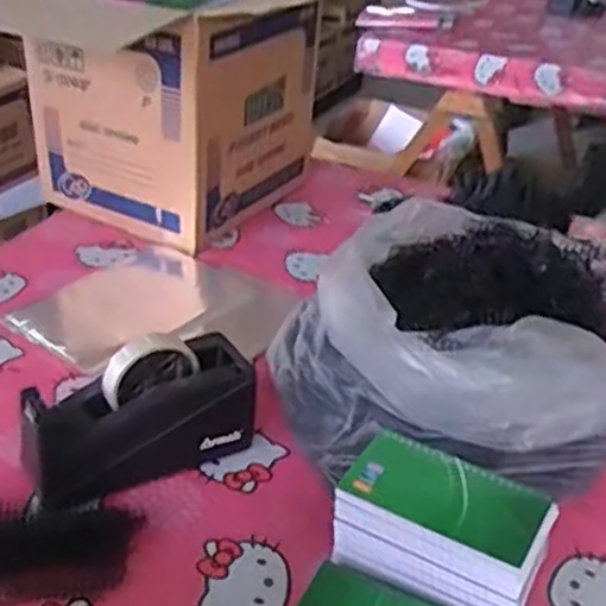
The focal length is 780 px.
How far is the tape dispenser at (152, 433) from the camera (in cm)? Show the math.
Edges: (20, 456), (255, 374)
Real size ≈ 21.5 cm
Apparent size = √((255 - 20)² + (456 - 374)²) = 249 px
Depth = focal length · real size / apparent size = 780 · 21.5 / 249 = 67.3 cm
